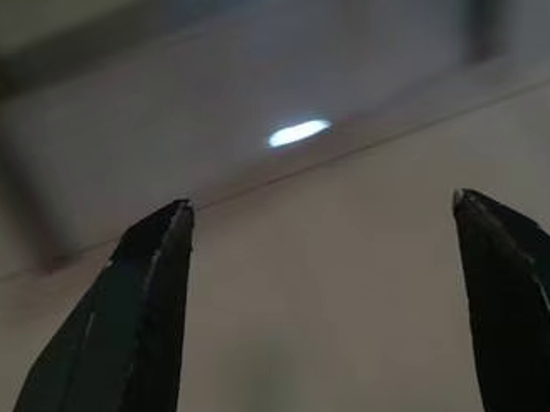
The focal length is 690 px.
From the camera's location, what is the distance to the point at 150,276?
0.285 feet

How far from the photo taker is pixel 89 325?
81 millimetres

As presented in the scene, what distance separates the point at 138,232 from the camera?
10.3cm

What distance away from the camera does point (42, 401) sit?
0.073m

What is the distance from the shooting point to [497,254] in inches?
3.81
